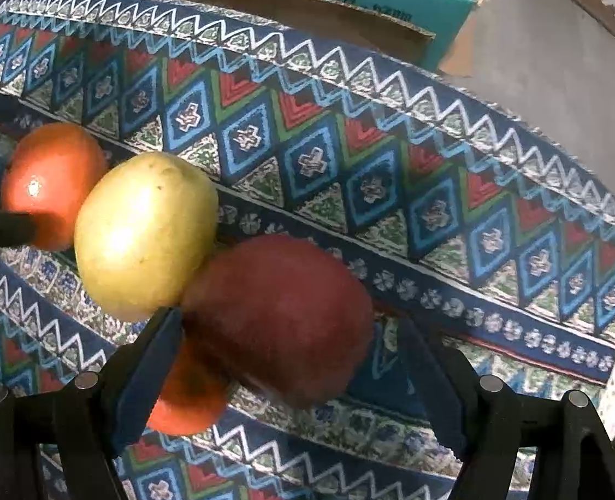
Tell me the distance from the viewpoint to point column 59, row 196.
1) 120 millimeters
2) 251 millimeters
1
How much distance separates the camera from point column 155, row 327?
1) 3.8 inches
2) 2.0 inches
1
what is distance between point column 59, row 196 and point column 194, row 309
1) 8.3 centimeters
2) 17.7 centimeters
1
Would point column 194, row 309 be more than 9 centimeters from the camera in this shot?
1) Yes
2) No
1
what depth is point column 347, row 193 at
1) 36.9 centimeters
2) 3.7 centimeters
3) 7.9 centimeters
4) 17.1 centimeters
4
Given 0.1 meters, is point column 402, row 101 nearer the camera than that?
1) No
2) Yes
1
